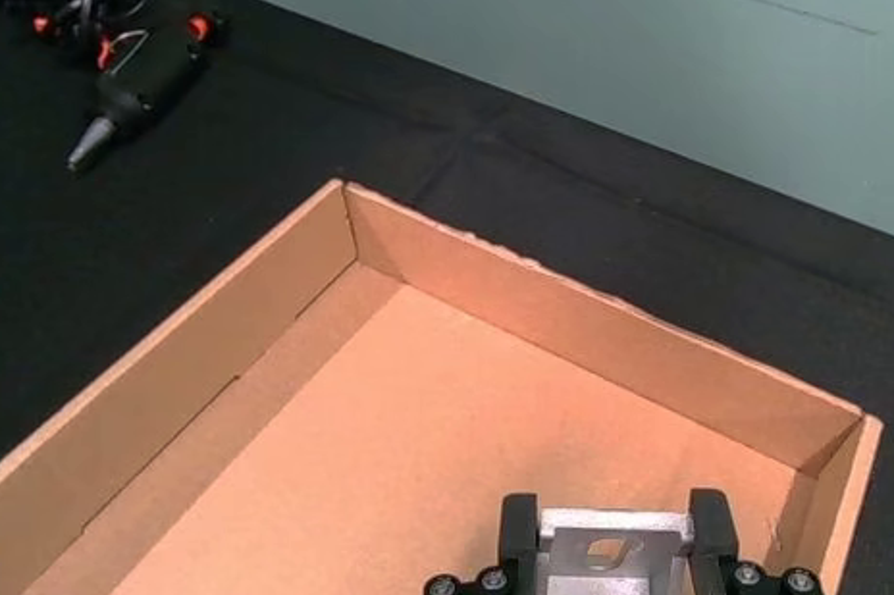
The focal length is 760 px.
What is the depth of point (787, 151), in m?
0.652
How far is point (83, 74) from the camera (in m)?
0.375
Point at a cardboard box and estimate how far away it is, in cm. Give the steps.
Position in the image: (212, 545)
Edge pixels: (16, 451), (873, 451)
Apparent span = 873 - 16 = 857 px
Physical span ~ 23.2 cm
Depth = focal length * physical span / apparent span = 760 * 23.2 / 857 = 20.6 cm
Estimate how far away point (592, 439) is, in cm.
25.5
